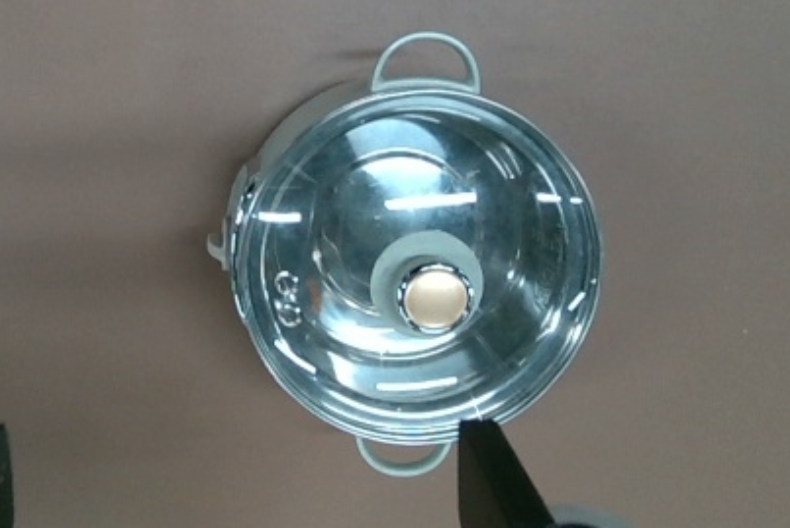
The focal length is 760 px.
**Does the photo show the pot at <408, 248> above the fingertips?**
yes

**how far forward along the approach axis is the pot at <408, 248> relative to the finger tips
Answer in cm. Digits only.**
30.8

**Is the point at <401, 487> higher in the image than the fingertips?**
no

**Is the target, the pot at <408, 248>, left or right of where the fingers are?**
right

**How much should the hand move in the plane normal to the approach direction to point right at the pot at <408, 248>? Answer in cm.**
9.1 to the right / 3.2 down

